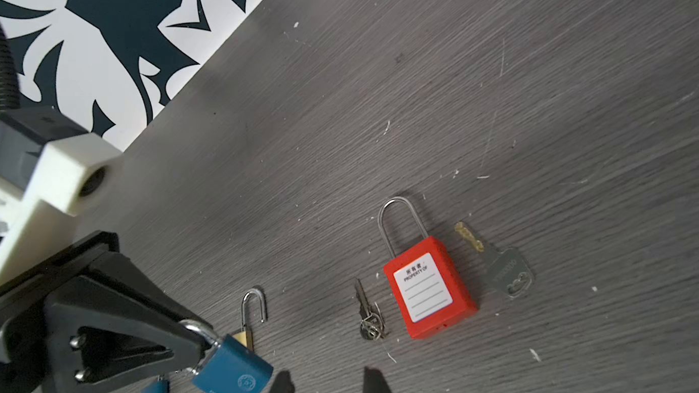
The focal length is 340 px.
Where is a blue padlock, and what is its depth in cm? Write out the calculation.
Pixel: (234, 374)
Endpoints: (198, 388), (234, 338)
Size in the image = sqrt((234 - 198)^2 + (388 - 338)^2) = 62 px
Physical size ≈ 3.4 cm
Depth = focal length * physical size / size in the image = 340 * 3.4 / 62 = 18.6 cm
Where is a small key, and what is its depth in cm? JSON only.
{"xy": [368, 313], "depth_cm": 24.1}
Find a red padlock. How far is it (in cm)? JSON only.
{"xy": [430, 293], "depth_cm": 20.0}
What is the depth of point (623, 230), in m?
0.170
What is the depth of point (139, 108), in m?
0.661
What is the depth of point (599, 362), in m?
0.161
